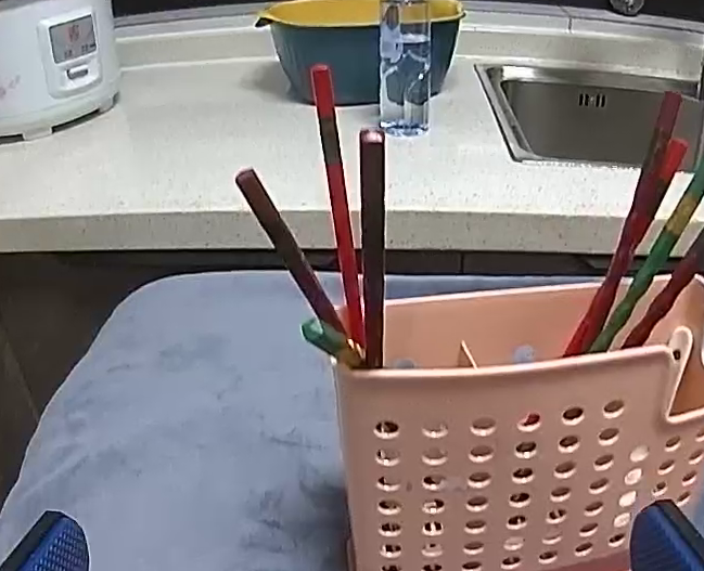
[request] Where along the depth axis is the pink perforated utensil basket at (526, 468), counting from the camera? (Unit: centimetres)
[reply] 26.9 centimetres
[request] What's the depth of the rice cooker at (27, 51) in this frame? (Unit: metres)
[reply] 0.734 metres
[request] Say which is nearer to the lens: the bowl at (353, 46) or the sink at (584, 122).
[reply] the bowl
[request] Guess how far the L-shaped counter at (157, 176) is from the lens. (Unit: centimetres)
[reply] 67.2 centimetres
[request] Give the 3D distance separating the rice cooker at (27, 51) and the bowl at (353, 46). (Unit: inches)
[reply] 16.1 inches
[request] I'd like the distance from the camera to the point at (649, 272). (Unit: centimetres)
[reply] 27.4 centimetres
